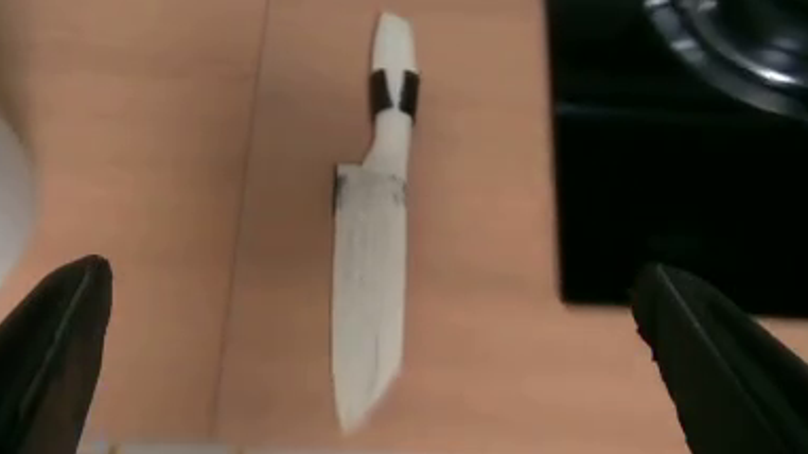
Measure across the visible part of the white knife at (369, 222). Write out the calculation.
True size ≈ 4.4 cm
Endpoints: (335, 220), (407, 225)
Size in the image = √((407 − 335)² + (225 − 220)²) = 72 px
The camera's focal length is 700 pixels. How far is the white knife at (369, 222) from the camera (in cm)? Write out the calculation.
Distance = focal length × true size / size in the image = 700 × 4.4 / 72 = 42.8 cm
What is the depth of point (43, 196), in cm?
44.1
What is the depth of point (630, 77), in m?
0.48
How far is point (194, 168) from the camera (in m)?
0.45
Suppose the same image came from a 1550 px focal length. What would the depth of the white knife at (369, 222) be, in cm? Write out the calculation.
Distance = focal length × true size / size in the image = 1550 × 4.4 / 72 = 94.7 cm
